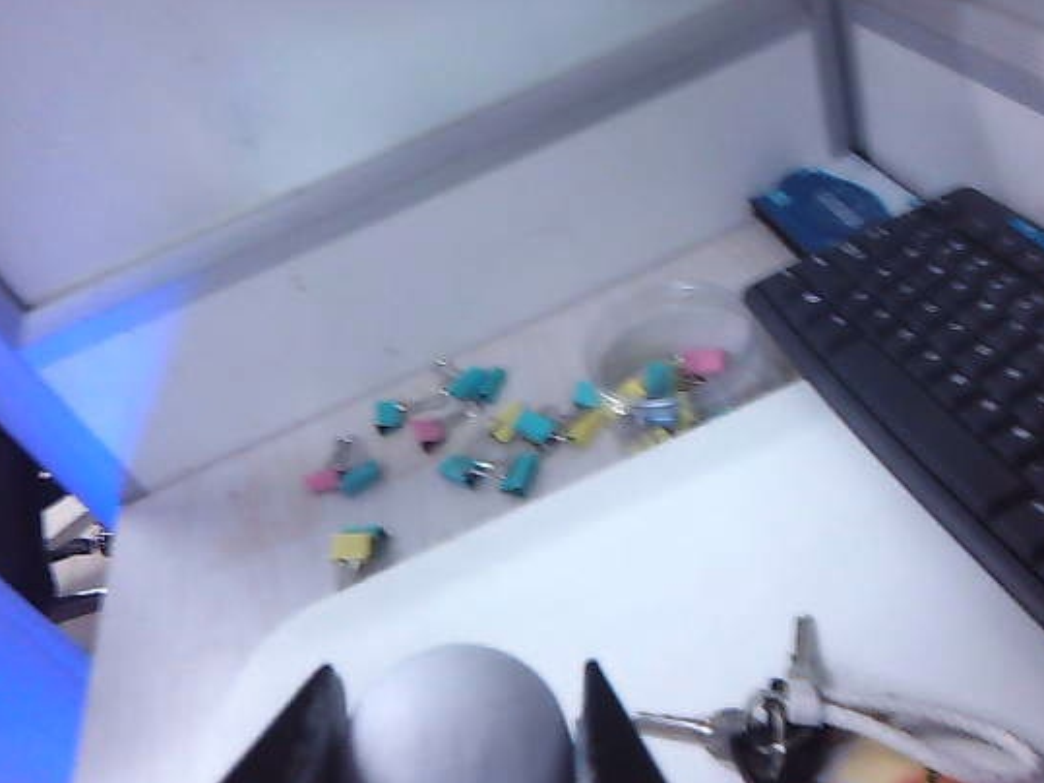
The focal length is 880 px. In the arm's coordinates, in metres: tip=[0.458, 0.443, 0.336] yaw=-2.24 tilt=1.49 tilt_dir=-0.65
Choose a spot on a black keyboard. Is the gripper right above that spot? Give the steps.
Black keyboard: pixel (975, 345)
Spot straight below the gripper: (467, 675)
Error right in the image ≈ 0.145 m
Error up in the image ≈ 0.270 m
Image right, in the arm's axes = (cos(yaw), sin(yaw)) = (cos(-2.24), sin(-2.24)) = (-0.620, -0.784)
Image up, in the arm's axes = (-sin(yaw), cos(yaw)) = (0.784, -0.620)
Move = error right · image right + error up · image up = 0.145 · (-0.620, -0.784) + 0.270 · (0.784, -0.620) = (0.122, -0.281) m
New position = tip + move = (0.458, 0.443) + (0.122, -0.281) = (0.580, 0.162) m
Distance to move = √(0.122² + (-0.281)²) = 0.306 m
Lined up (within 0.02 m)? 0.306 ≥ 0.02, so no
